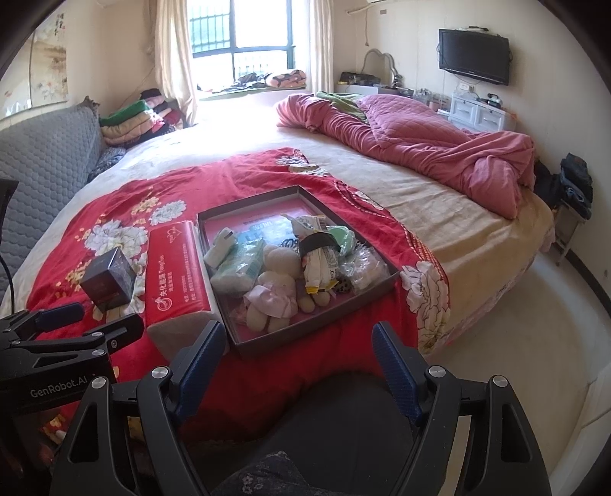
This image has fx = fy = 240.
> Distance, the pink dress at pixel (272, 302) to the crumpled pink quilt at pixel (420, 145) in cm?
My estimate is 70.6 cm.
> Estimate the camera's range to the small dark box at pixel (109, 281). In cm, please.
Approximately 27.6 cm.
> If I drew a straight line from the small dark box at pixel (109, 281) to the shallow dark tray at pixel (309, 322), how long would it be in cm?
They're about 30.9 cm apart.
